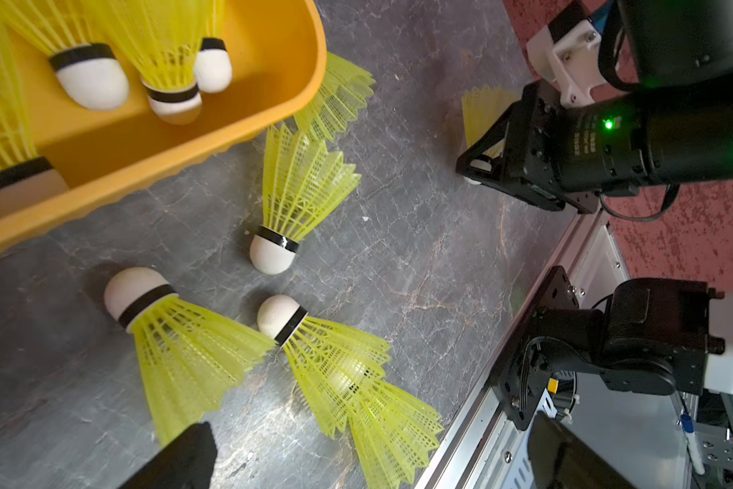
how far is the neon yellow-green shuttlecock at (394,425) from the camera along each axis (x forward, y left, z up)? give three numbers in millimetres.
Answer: (209, -14, -104)
